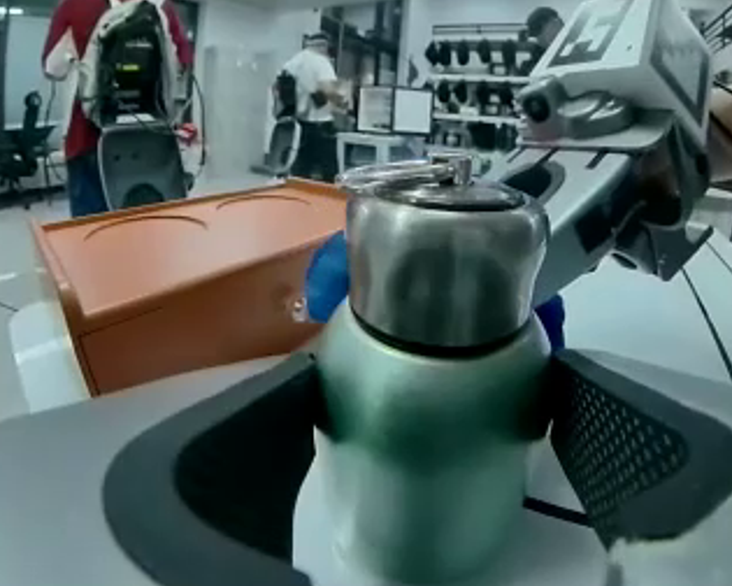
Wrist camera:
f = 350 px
<question>Please tell me the depth of point (424, 259) as seen from the camera.</question>
<answer>Along the camera's viewing axis, point (424, 259) is 6.8 cm out.</answer>
<question>In terms of distance to the camera, which is greater: point (517, 359) or point (614, 124)?</question>
<answer>Of the pair point (517, 359) and point (614, 124), the one farther out is point (614, 124).</answer>
<question>Tell me the distance from the viewpoint to point (219, 256).</question>
<answer>The camera is separated from point (219, 256) by 20.9 cm.</answer>
<question>What depth does the camera see point (589, 422) at?</question>
<answer>Point (589, 422) is at a depth of 7.5 cm.</answer>
<question>Find the distance between point (679, 440) and the camera.</question>
<answer>The picture puts point (679, 440) at a depth of 5.3 cm.</answer>
<question>How far is point (589, 422) to point (679, 440)?</question>
<answer>In the real scene, point (589, 422) and point (679, 440) are separated by 2.3 cm, point to point.</answer>
<question>Checking: how far is point (721, 322) from my camera right now?</question>
<answer>From where the picture was taken, point (721, 322) is about 24.7 cm away.</answer>
<question>Taking depth into account, what's the distance between point (219, 256) and point (614, 124)?</question>
<answer>The real-world distance between point (219, 256) and point (614, 124) is approximately 22.4 cm.</answer>
